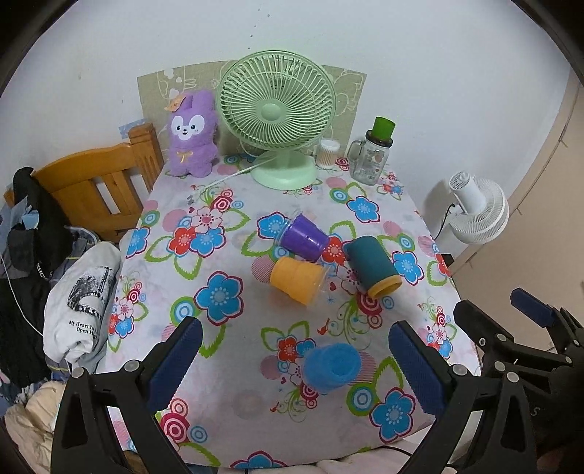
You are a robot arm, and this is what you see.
Input: Set the gripper width for the orange cup at pixel (x=299, y=279): how wide is it? Use inches. Tell me briefly.
Output: Best guess: 3.1 inches.
Input: Give me the depth of the green fan at pixel (x=276, y=99). Use inches. Tell me briefly.
Output: I'd say 11.9 inches.
Input: Find the real distance, not the image one, between the green fan at pixel (x=276, y=99) and the white fan at pixel (x=483, y=219). Use inches. Tell me briefly.
Output: Approximately 30.7 inches.
